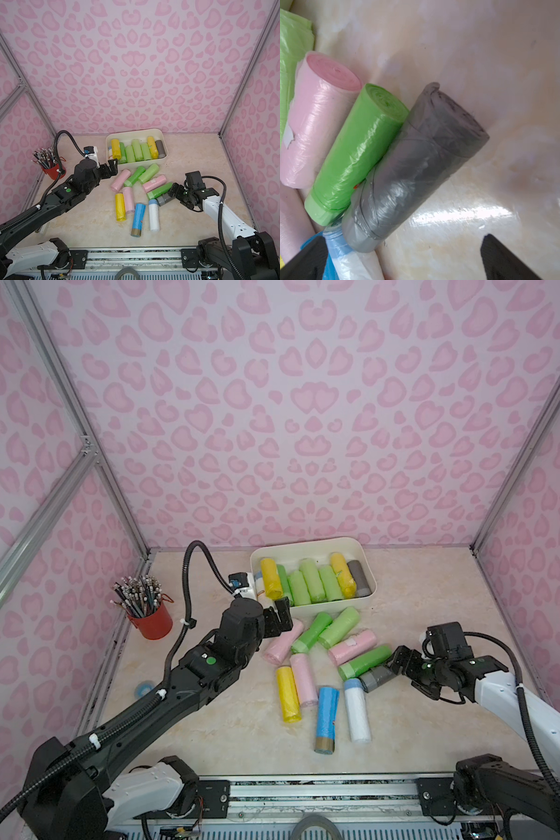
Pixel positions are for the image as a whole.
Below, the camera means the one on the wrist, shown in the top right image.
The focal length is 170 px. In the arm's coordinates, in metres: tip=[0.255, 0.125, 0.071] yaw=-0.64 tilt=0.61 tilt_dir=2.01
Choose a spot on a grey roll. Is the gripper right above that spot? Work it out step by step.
Grey roll: pixel (417, 165)
Where the gripper would land: (438, 199)
Error right in the image ~ -0.003 m
Error up in the image ~ 0.038 m
Image right, in the arm's axes = (cos(yaw), sin(yaw)) = (cos(-0.64), sin(-0.64)) = (0.802, -0.597)
Image up, in the arm's axes = (-sin(yaw), cos(yaw)) = (0.597, 0.802)
Move = error right * image right + error up * image up = -0.003 * (0.802, -0.597) + 0.038 * (0.597, 0.802) = (0.020, 0.032) m
Target = tip + move = (0.255, 0.125) + (0.020, 0.032) = (0.275, 0.157) m
Length of the move = sqrt(0.020**2 + 0.032**2) = 0.038 m
Lined up (within 0.02 m)? 0.038 >= 0.02, so no
